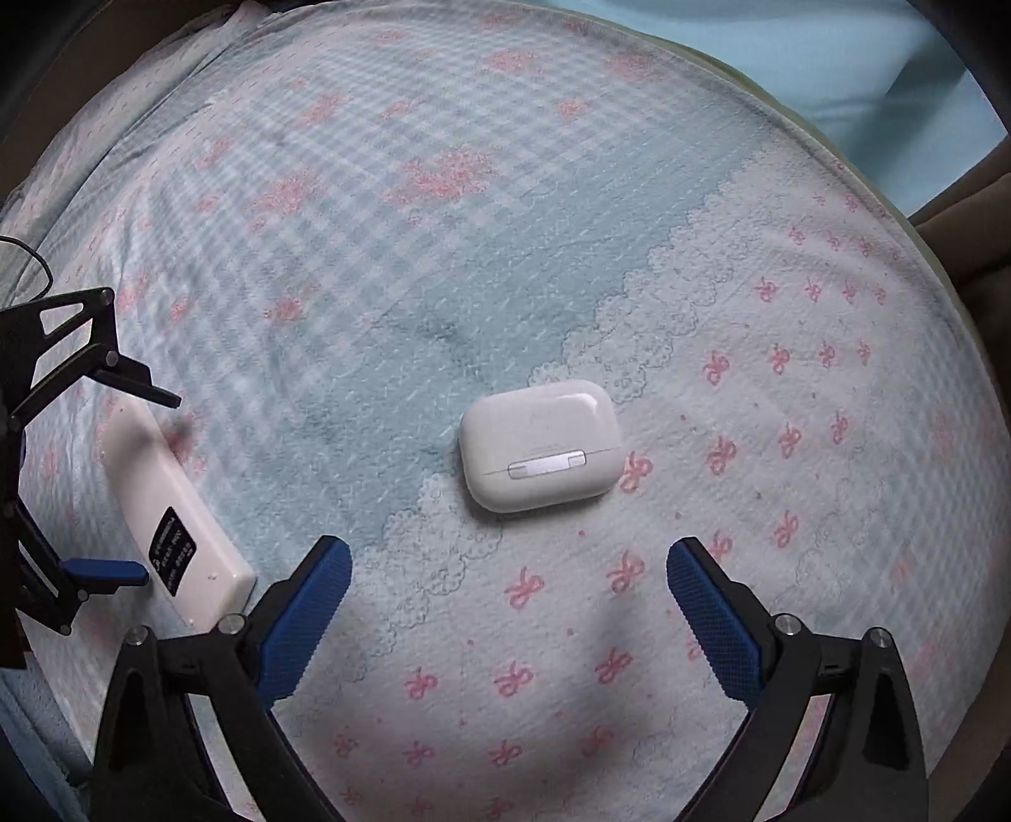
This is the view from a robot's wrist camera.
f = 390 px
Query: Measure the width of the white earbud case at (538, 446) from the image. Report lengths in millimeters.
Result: 57 millimeters.
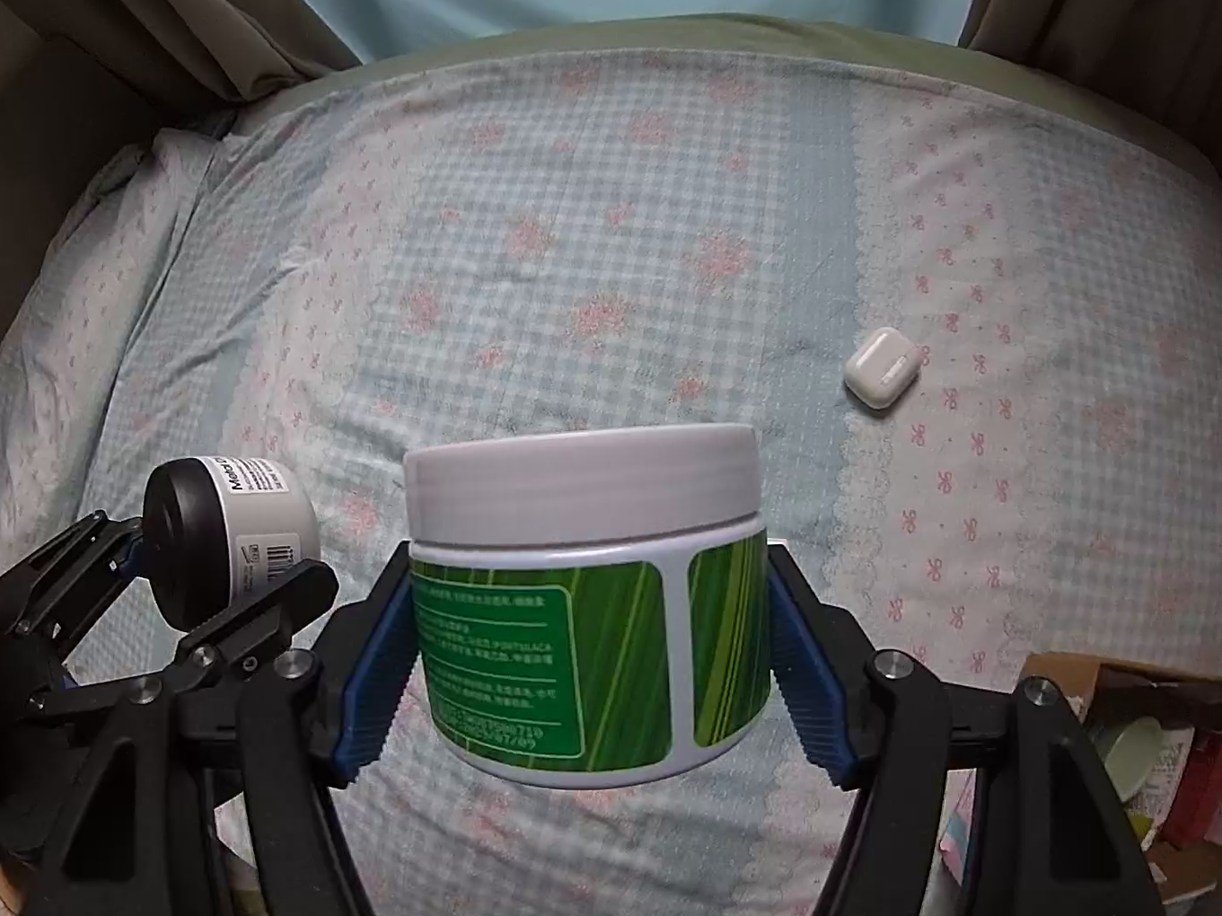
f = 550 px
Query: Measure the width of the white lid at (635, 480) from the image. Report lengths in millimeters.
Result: 15 millimeters.
